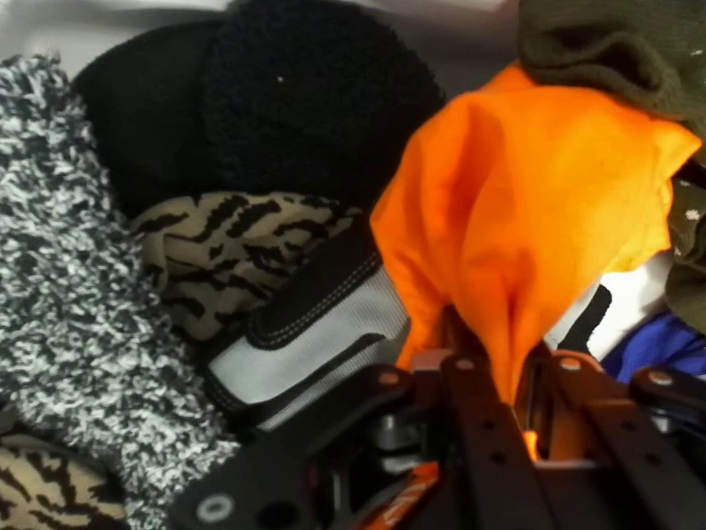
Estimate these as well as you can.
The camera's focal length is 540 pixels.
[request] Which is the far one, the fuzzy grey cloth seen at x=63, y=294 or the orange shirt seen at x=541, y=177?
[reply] The fuzzy grey cloth is further.
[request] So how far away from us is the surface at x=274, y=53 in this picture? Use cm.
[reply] Looks like 16.3 centimetres.
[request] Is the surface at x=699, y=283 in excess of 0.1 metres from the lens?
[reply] yes
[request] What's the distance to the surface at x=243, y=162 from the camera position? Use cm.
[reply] It's roughly 17.0 centimetres from the lens.
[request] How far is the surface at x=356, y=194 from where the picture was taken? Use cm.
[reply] Approximately 17.5 centimetres.
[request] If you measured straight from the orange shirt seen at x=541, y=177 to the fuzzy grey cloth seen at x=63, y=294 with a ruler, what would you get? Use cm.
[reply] I get 14.0 centimetres.
